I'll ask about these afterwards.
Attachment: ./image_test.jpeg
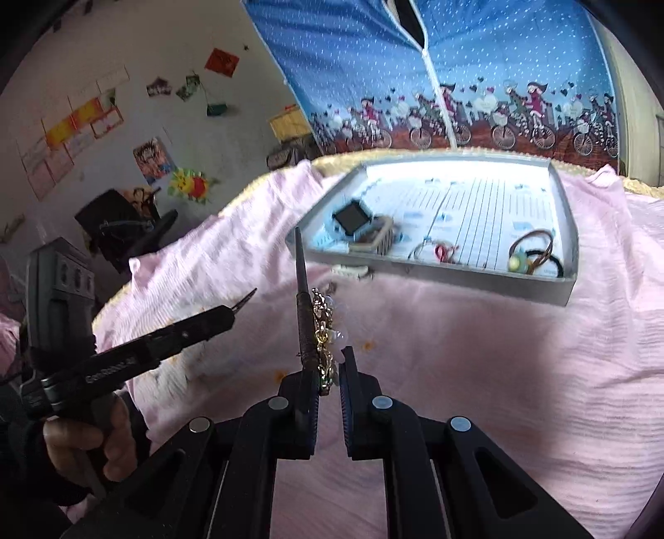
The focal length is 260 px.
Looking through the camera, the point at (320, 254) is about 303 millimeters away.
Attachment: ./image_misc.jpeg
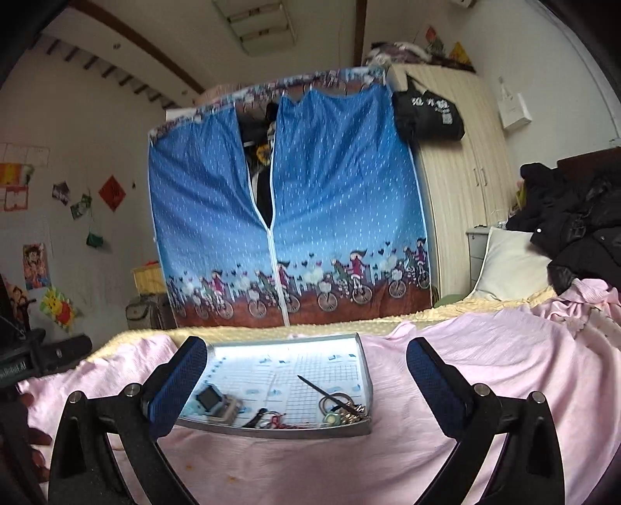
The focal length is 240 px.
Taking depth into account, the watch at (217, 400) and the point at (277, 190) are 1024 millimeters apart.
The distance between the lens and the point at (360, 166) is 1039 millimeters.
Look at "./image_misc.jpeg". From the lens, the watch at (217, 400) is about 303 millimeters away.
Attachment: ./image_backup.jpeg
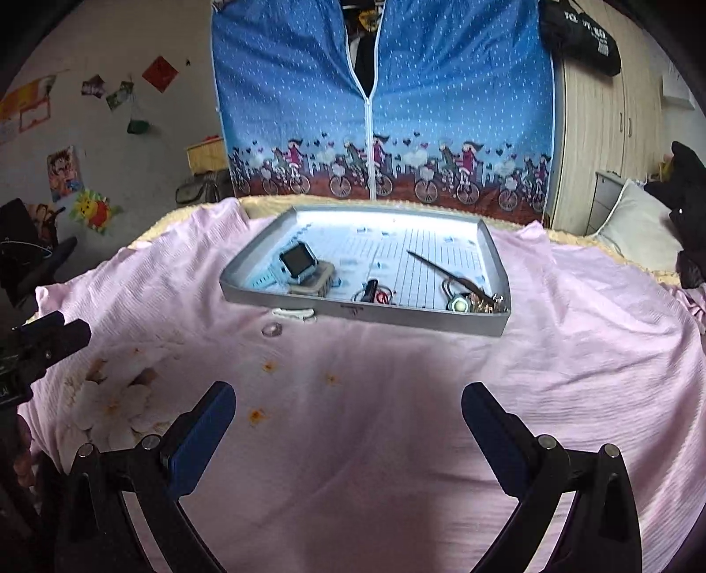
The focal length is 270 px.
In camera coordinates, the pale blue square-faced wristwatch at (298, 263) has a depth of 289 millimeters.
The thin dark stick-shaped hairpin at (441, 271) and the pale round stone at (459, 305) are 70 millimeters apart.
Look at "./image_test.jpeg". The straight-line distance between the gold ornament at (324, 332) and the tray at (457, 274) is 145 millimeters.
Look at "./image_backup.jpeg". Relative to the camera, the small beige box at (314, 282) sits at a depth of 300 millimeters.
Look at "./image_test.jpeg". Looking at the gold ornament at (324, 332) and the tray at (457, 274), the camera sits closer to the gold ornament.
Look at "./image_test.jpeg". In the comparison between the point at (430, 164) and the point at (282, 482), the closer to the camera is the point at (282, 482).
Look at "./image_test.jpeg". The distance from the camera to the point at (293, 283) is 317 millimeters.
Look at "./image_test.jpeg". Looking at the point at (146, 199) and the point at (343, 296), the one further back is the point at (146, 199).
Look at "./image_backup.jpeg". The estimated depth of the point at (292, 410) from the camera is 180 millimeters.
